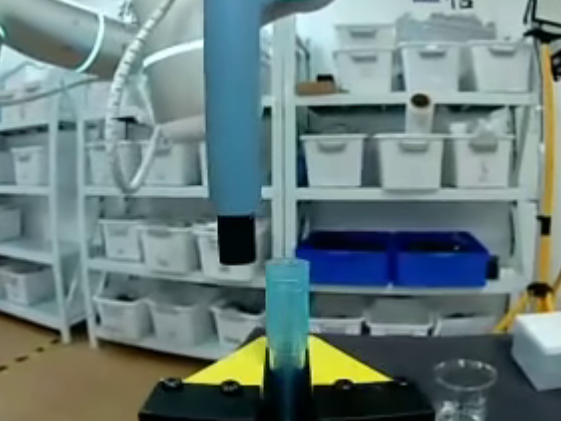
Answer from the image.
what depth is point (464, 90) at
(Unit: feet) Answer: 5.7 ft.
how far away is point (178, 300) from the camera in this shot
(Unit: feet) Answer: 7.4 ft.
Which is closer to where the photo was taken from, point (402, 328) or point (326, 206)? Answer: Point (402, 328).
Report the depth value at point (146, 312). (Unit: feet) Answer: 7.2 ft.
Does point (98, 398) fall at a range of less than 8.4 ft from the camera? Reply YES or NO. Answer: YES.
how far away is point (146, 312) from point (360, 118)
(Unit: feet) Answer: 5.2 ft.
